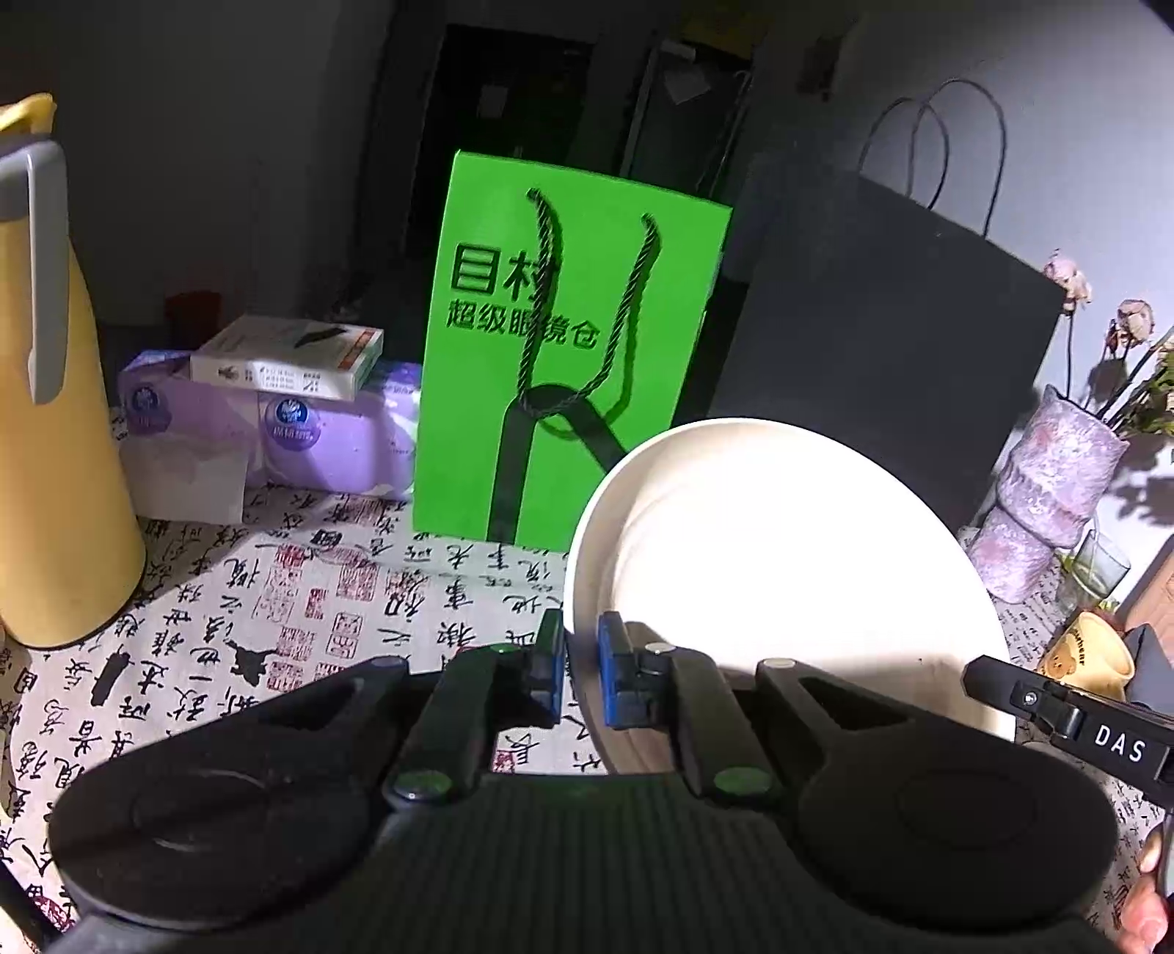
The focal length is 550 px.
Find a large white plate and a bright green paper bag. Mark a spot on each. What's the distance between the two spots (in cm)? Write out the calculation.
Large white plate: pixel (748, 541), depth ~ 21.7 cm
Bright green paper bag: pixel (532, 405), depth ~ 36.2 cm
Offset in the image plane ~ 12.8 cm
Depth offset = 36.2 - 21.7 = 14.5 cm
Total distance = sqrt(offset in the image plane**2 + depth offset**2) = sqrt(12.8**2 + 14.5**2) = 19.3 cm
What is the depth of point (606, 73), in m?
3.114
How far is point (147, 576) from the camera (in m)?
0.289
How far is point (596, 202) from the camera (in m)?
0.295
